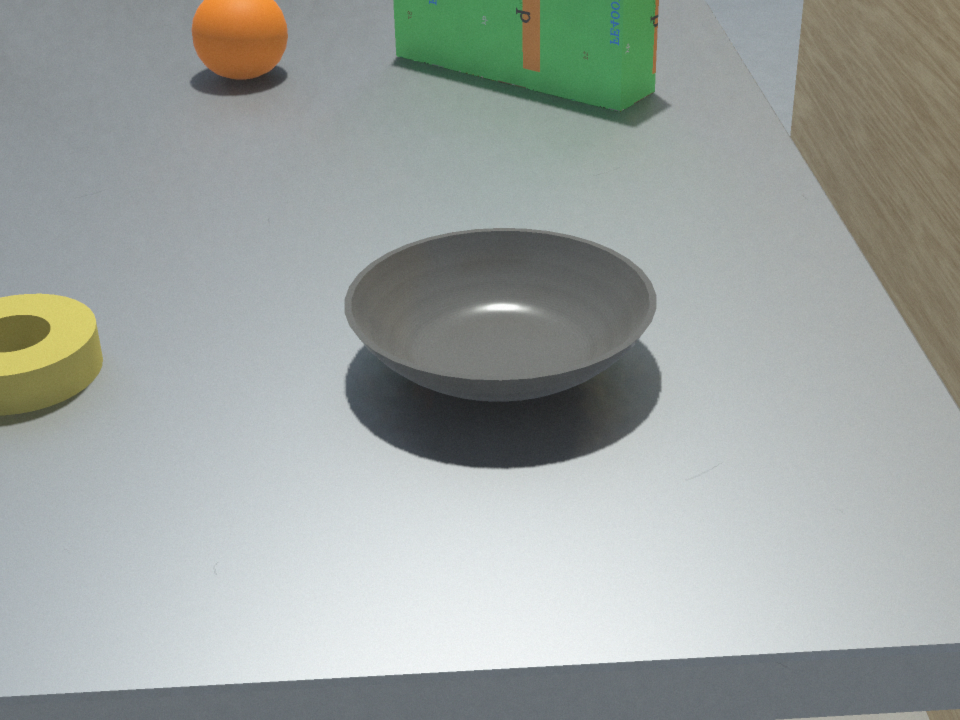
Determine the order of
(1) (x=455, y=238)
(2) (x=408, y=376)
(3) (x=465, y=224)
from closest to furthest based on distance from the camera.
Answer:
(2) (x=408, y=376), (1) (x=455, y=238), (3) (x=465, y=224)

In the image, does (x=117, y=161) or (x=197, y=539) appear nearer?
(x=197, y=539)

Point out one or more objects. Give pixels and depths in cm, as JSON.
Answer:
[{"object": "bowl", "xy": [500, 311], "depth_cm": 65.4}]

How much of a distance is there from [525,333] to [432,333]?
0.041m

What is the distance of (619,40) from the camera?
84.3 centimetres

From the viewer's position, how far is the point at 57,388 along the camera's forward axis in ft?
1.969

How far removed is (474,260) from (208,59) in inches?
12.94

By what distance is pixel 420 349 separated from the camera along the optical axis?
62.7cm

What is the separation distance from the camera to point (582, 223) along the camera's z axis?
73.8 centimetres

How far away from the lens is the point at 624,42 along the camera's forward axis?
84.4 cm

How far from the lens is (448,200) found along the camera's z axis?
765 millimetres

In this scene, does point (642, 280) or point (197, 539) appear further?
point (642, 280)

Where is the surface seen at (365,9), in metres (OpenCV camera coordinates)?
(-0.083, -0.255, 1.046)

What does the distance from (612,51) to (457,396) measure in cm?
34.7

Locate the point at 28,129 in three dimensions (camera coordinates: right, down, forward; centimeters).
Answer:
(-27.1, -13.8, 86.3)

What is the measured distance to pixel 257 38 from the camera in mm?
895

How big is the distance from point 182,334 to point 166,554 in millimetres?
158

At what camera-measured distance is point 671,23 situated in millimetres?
1005
